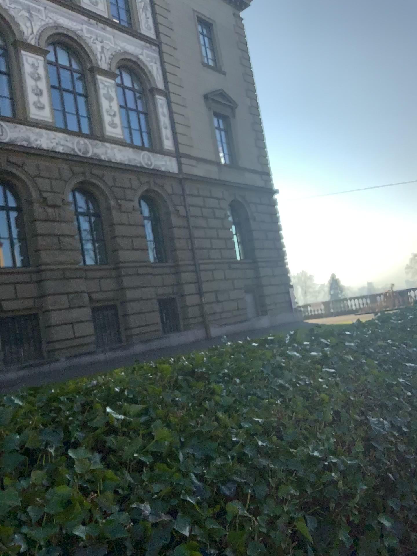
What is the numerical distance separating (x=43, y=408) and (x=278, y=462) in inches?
26.6

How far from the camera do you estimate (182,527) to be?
0.99 metres

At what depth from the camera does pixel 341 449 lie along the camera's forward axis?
157 cm

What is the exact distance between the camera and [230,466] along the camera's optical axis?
4.01 feet

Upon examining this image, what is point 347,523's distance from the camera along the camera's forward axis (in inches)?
55.8

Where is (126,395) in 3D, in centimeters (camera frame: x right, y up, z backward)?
(-26, -40, -150)

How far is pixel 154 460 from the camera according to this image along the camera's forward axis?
4.02ft

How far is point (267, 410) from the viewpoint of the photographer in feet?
5.11

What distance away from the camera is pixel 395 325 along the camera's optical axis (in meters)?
3.13

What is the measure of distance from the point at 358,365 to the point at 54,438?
1.57 metres

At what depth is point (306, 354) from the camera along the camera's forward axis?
87.7 inches

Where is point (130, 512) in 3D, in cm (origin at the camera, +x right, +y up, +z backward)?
(-16, -50, -97)

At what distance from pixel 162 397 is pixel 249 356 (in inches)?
26.9

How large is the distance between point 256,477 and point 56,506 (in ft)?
1.74

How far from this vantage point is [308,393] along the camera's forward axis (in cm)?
181

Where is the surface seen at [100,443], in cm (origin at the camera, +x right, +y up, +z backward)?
(-28, -44, -120)
